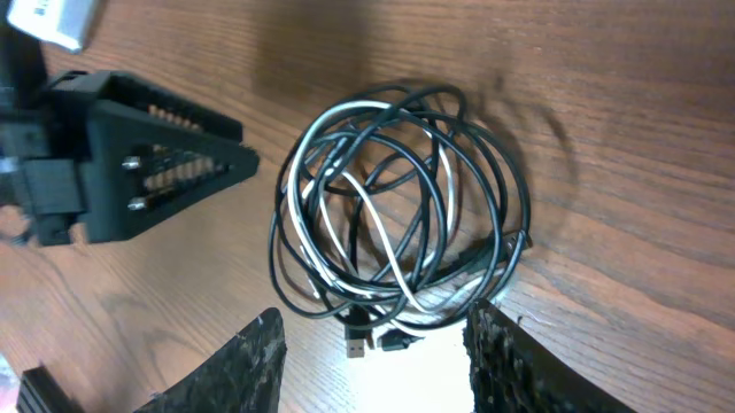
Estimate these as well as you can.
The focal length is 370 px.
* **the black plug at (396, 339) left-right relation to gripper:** right
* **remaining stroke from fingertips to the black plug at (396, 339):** 120 mm
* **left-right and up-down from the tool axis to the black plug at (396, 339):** 21 mm right; 116 mm down
